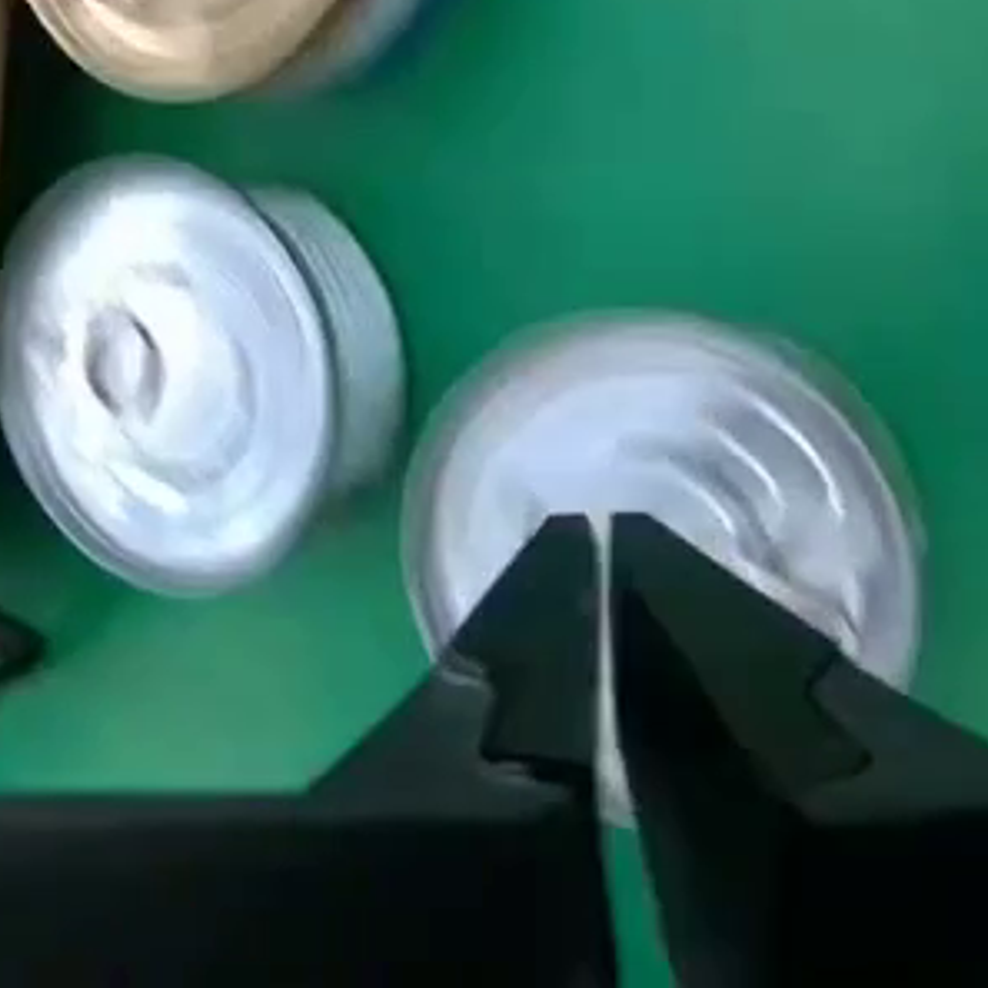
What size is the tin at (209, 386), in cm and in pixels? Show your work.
True size ≈ 8.9 cm
Endpoints: (41, 199), (321, 511)
Size in the image = √((321 - 41)² + (511 - 199)²) = 419 px
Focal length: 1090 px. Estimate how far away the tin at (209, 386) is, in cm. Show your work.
Depth = focal length · true size / size in the image = 1090 · 8.9 / 419 = 23.2 cm
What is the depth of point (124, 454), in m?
0.23
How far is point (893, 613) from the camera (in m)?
0.17
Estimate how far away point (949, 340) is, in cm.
18.5
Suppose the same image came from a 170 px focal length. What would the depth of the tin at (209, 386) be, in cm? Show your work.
Depth = focal length · true size / size in the image = 170 · 8.9 / 419 = 3.6 cm
